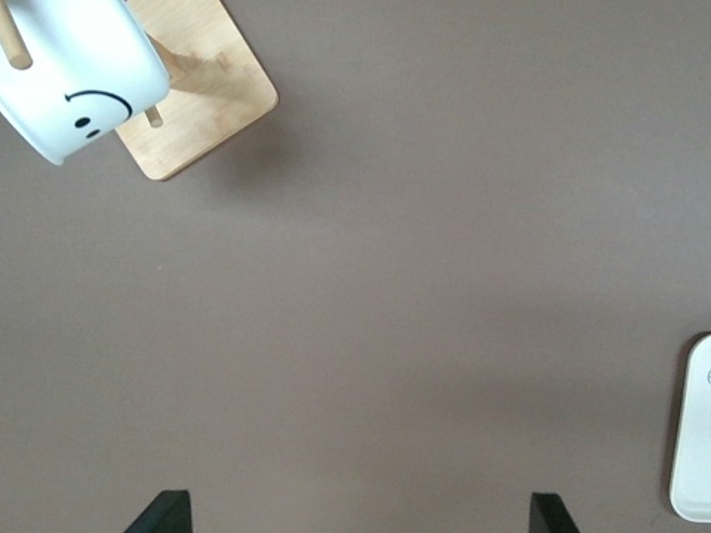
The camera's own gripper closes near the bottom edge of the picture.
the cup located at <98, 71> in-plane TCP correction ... 15.6 centimetres left and 17.9 centimetres up
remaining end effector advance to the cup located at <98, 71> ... 16.7 centimetres
